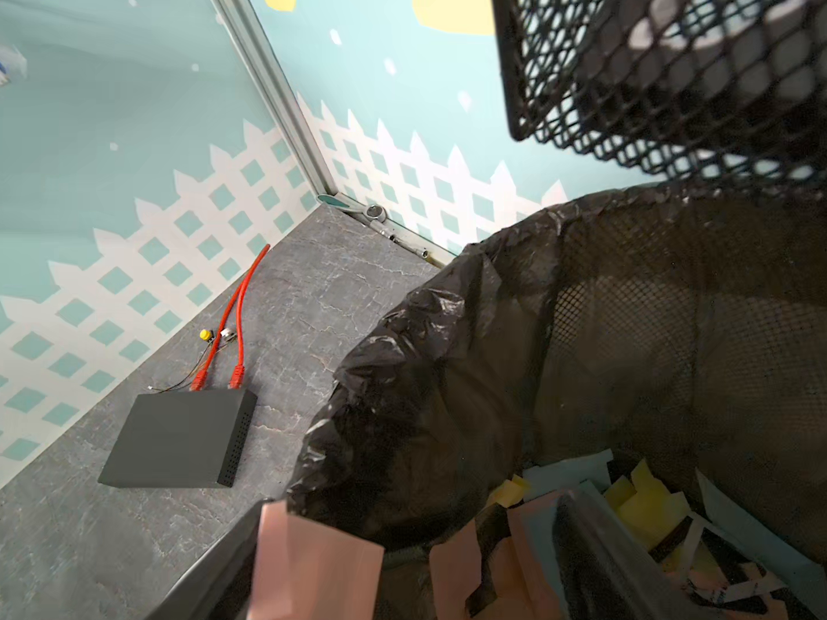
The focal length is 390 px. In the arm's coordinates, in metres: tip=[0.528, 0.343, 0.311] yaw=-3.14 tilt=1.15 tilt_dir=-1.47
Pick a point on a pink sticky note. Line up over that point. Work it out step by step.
Pink sticky note: pixel (454, 557)
Going straight down, the gripper lands at: (488, 603)
Error right in the picture ≈ -0.013 m
Error up in the picture ≈ 0.016 m
Picture right, in the arm's axes = (cos(yaw), sin(yaw)) = (cos(-3.14), sin(-3.14)) = (-1.000, -0.002)
Picture up, in the arm's axes = (-sin(yaw), cos(yaw)) = (0.002, -1.000)
Move = error right × picture right + error up × picture up = -0.013 × (-1.000, -0.002) + 0.016 × (0.002, -1.000) = (0.013, -0.016) m
New position = tip + move = (0.528, 0.343) + (0.013, -0.016) = (0.541, 0.327) m
Length of the move = √(0.013² + (-0.016)²) = 0.021 m
Lined up to begin with (within 0.02 m)? 0.021 ≥ 0.02, so no
